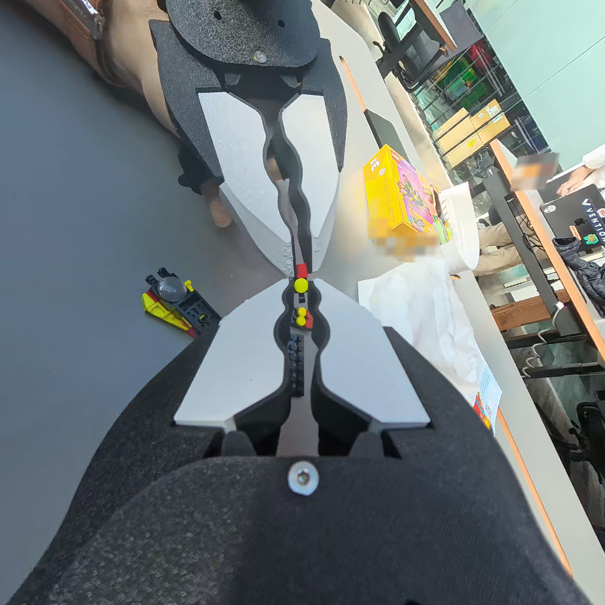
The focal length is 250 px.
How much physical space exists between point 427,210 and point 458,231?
121 millimetres

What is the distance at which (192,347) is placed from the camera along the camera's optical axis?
8.4 cm

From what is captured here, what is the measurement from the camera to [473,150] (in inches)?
137.12

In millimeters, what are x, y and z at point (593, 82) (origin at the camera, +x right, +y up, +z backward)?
(2777, 2095, -2420)

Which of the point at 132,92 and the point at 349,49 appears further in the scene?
the point at 349,49

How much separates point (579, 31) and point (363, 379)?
438.3cm

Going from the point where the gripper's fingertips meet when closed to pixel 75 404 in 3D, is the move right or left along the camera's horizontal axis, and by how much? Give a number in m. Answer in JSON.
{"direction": "left", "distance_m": 0.109}

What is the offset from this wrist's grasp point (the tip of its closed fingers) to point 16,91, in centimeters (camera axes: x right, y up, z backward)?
(-16.8, 11.4, -0.7)

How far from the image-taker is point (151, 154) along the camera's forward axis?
0.618ft

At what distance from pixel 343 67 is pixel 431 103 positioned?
4299 mm

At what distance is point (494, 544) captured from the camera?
0.137 feet

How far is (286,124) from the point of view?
129mm

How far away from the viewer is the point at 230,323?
95 mm

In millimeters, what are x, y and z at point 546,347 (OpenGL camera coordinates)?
(3407, -630, -3539)

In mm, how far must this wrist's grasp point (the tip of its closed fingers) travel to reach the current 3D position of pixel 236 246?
89

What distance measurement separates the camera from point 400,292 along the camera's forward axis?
0.788 feet

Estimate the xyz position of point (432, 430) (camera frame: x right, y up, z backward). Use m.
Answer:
(0.032, -0.031, -0.062)

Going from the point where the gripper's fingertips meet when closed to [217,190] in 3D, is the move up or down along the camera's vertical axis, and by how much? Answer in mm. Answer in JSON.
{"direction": "up", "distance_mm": 55}

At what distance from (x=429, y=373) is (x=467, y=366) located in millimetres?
170

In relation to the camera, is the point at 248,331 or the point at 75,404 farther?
the point at 75,404

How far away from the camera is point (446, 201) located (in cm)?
25.1

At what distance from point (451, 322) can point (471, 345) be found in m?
0.049

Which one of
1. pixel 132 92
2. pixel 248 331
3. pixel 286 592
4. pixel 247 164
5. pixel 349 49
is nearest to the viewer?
pixel 286 592

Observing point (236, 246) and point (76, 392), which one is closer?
point (76, 392)

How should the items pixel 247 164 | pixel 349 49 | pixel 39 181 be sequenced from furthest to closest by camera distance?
1. pixel 349 49
2. pixel 39 181
3. pixel 247 164

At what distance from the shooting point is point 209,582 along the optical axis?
0.124 ft

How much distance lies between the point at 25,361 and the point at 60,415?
3.0 cm
